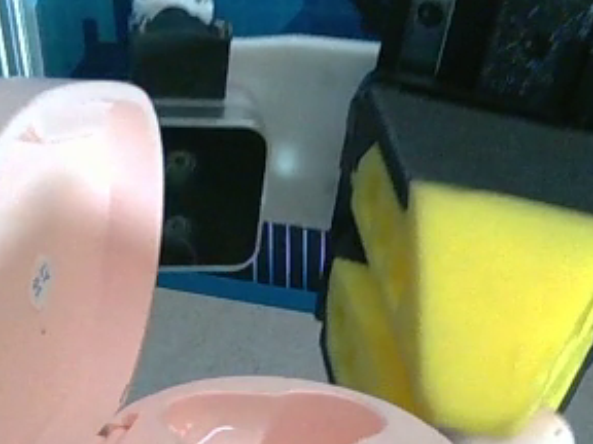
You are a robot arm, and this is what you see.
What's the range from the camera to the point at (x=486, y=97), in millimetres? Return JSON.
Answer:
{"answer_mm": 167}
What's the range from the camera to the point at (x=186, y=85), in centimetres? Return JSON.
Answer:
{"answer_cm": 18.4}
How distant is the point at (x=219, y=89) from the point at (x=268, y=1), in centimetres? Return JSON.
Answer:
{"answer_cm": 55.5}
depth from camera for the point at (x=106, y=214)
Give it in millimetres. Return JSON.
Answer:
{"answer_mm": 90}
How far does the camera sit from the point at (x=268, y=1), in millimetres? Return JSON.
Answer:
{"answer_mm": 717}
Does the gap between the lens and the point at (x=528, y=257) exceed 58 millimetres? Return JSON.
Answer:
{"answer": true}
